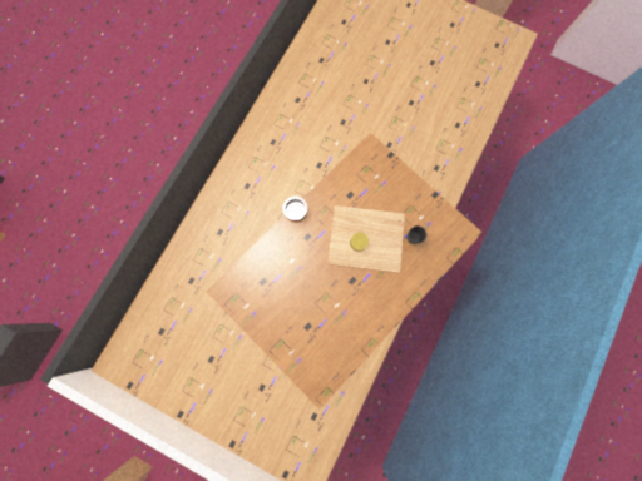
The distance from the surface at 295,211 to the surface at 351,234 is 6.9 in.
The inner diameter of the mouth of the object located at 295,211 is 2.3 in.
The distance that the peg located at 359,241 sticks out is 1.2 in.
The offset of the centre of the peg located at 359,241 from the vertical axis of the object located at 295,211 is 7.9 in.
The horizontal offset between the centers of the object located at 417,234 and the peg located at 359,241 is 6.3 in.
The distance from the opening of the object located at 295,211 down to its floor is 1.5 in.
